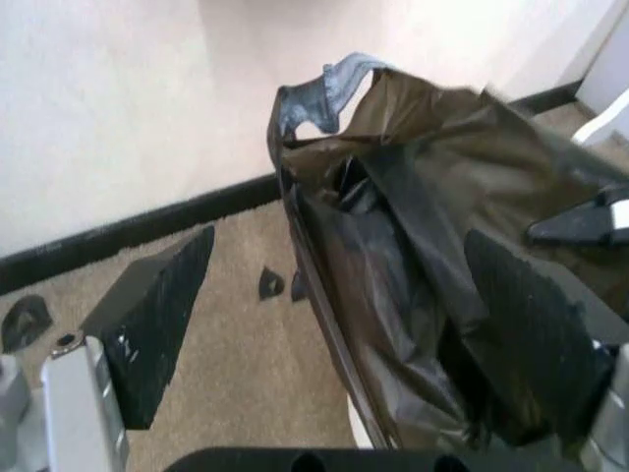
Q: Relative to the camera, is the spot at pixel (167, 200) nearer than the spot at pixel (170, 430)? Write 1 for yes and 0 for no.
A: 0
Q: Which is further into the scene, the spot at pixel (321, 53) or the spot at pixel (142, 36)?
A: the spot at pixel (321, 53)
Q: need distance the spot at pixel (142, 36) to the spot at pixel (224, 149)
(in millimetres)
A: about 174 millimetres
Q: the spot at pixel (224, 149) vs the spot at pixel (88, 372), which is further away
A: the spot at pixel (224, 149)
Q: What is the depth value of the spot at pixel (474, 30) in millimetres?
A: about 611 millimetres
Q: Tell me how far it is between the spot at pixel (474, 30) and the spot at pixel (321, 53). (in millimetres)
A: about 328 millimetres
